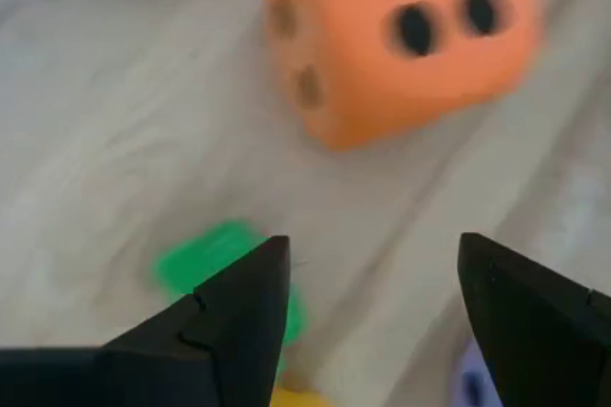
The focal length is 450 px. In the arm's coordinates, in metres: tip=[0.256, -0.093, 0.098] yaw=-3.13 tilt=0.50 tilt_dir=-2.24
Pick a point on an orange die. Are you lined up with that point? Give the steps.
Orange die: pixel (404, 18)
Where the gripper would land: (281, 220)
Offset right in the picture ≈ 0.021 m
Offset up in the picture ≈ 0.066 m
Picture right, in the arm's axes = (cos(yaw), sin(yaw)) = (cos(-3.13), sin(-3.13)) = (-1.000, -0.012)
Picture up, in the arm's axes = (-sin(yaw), cos(yaw)) = (0.012, -1.000)
Move = offset right × picture right + offset up × picture up = 0.021 × (-1.000, -0.012) + 0.066 × (0.012, -1.000) = (-0.020, -0.066) m
New position = tip + move = (0.256, -0.093) + (-0.020, -0.066) = (0.236, -0.159) m
Length of the move = √((-0.020)² + (-0.066)²) = 0.069 m
Lined up (within 0.02 m)? 0.069 ≥ 0.02, so no
